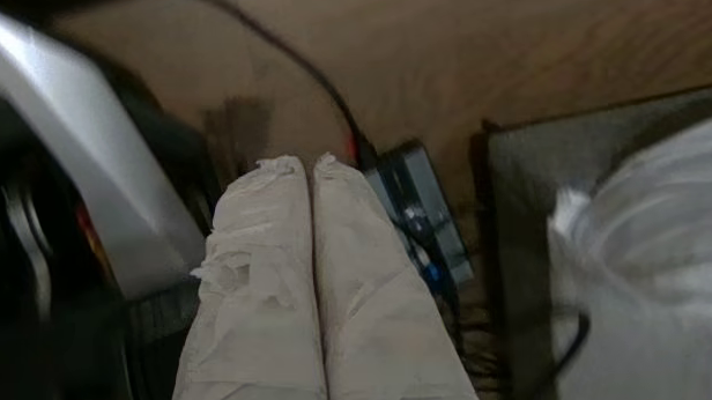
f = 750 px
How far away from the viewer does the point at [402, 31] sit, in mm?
~991 mm

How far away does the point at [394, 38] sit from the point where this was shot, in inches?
~39.1 in

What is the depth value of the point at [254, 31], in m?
~0.954 m

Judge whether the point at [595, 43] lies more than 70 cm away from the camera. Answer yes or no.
yes

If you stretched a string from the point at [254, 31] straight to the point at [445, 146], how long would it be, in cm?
~30.6 cm

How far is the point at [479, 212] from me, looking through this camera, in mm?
~1064 mm

